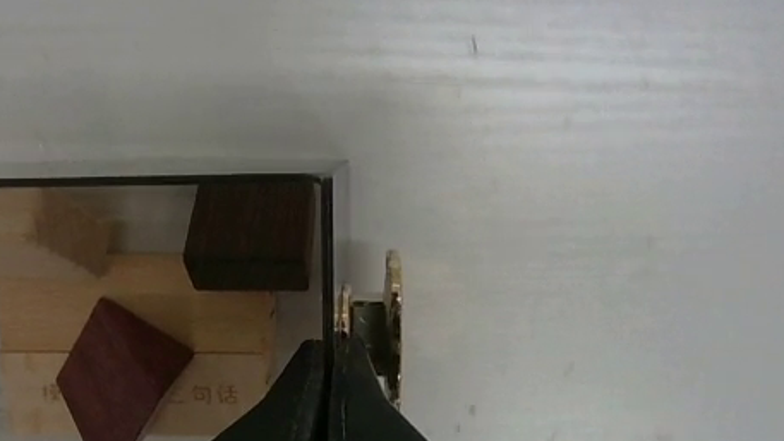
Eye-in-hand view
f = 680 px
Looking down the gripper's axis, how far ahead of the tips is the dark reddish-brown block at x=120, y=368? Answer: ~11 millimeters
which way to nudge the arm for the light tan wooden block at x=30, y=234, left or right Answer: Left
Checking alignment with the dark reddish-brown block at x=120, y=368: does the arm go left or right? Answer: Left
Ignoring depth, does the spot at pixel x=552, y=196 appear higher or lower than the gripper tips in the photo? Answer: Higher
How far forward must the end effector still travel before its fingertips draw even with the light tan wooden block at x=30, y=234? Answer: ~33 millimeters
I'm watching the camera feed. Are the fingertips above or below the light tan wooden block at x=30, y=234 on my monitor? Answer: Below
